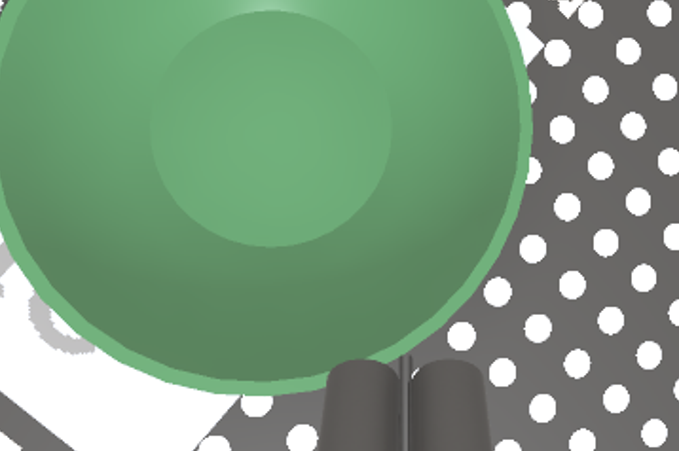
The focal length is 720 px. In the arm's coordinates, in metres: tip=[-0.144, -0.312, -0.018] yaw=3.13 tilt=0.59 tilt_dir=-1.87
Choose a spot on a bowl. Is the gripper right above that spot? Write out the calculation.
Bowl: at (255, 124)
Where the gripper would land: (374, 329)
Gap right in the picture ≈ -0.028 m
Gap up in the picture ≈ 0.048 m
Picture right, in the arm's axes = (cos(yaw), sin(yaw)) = (cos(3.13), sin(3.13)) = (-1.000, 0.012)
Picture up, in the arm's axes = (-sin(yaw), cos(yaw)) = (-0.012, -1.000)
Move = gap right * picture right + gap up * picture up = -0.028 * (-1.000, 0.012) + 0.048 * (-0.012, -1.000) = (0.027, -0.048) m
New position = tip + move = (-0.144, -0.312) + (0.027, -0.048) = (-0.117, -0.360) m
Distance to move = sqrt(0.027^2 + (-0.048)^2) = 0.055 m
Lined up (within 0.02 m)? 0.055 >= 0.02, so no
